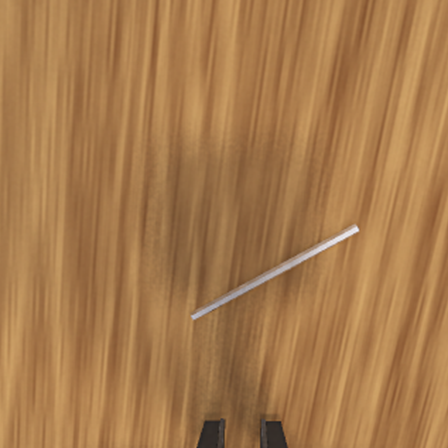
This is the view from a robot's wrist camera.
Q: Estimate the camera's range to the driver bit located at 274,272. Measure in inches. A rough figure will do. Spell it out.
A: Five inches.
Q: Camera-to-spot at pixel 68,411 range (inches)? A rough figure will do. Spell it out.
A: Six inches.
